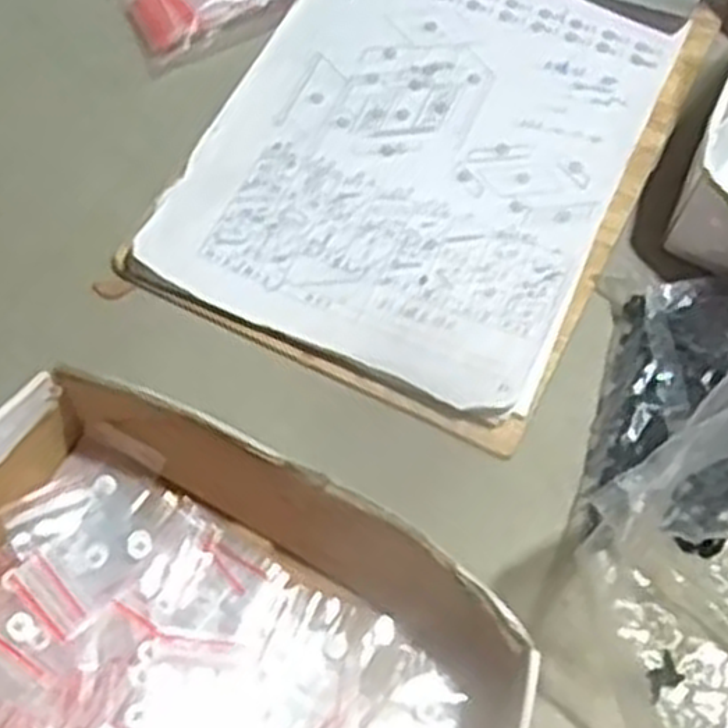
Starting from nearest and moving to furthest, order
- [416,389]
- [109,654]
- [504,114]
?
[109,654] → [416,389] → [504,114]

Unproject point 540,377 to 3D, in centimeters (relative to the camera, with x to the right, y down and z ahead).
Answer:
(8.6, 0.7, 53.2)

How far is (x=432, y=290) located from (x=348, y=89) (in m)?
0.131

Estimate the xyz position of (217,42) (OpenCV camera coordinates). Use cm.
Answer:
(-8.0, -17.7, 60.9)

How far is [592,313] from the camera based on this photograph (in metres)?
0.554

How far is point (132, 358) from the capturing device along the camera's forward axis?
0.539 m

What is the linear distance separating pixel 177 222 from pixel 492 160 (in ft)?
0.554

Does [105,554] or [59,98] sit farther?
[59,98]

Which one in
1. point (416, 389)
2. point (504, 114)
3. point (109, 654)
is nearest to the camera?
point (109, 654)

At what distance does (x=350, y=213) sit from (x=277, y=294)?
2.38 inches

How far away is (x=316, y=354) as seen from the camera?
0.538 meters

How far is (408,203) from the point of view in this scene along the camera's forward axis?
1.885 feet

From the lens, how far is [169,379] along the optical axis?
533mm

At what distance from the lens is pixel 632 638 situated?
48.3 centimetres

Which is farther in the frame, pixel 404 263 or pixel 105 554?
pixel 404 263

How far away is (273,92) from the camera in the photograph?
0.600 metres

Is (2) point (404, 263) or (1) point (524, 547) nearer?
(1) point (524, 547)

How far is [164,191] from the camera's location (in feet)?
1.861

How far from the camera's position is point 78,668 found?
0.459m

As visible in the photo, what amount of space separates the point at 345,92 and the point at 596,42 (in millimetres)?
148

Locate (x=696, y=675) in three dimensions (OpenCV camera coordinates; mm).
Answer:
(144, 135, 476)

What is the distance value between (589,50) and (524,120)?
0.065 m

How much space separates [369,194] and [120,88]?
15.1 cm
